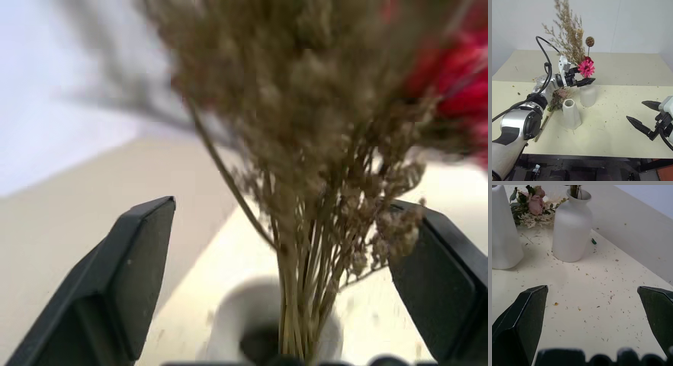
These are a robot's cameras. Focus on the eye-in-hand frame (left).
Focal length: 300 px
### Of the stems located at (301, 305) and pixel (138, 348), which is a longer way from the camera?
stems located at (301, 305)

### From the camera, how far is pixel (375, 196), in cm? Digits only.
7.5

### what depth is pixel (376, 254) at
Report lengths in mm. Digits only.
81

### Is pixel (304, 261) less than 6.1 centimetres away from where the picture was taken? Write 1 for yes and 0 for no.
0

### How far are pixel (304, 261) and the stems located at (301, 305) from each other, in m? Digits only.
0.016

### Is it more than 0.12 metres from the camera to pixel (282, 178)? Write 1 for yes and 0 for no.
0

